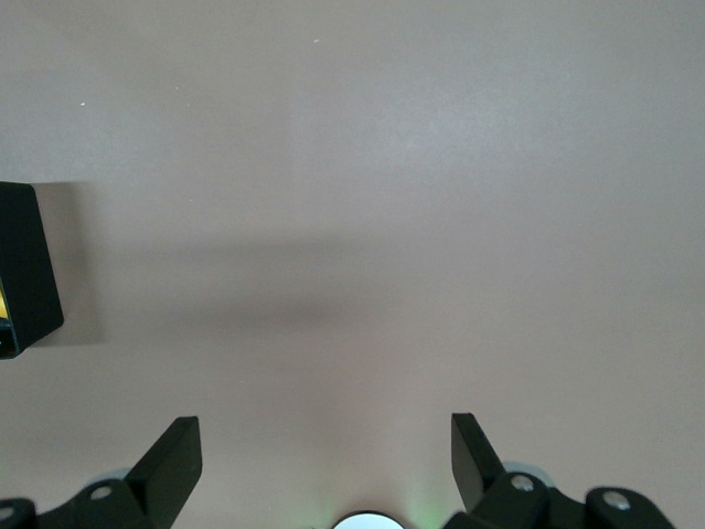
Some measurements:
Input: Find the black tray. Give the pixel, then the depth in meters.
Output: (27,276), 0.591 meters
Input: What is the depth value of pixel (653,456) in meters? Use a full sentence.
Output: From the lens, pixel (653,456) is about 0.664 meters away.
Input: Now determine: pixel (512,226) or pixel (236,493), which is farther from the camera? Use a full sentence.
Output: Comparing how far pixel (512,226) and pixel (236,493) are from the camera, the farther is pixel (236,493).
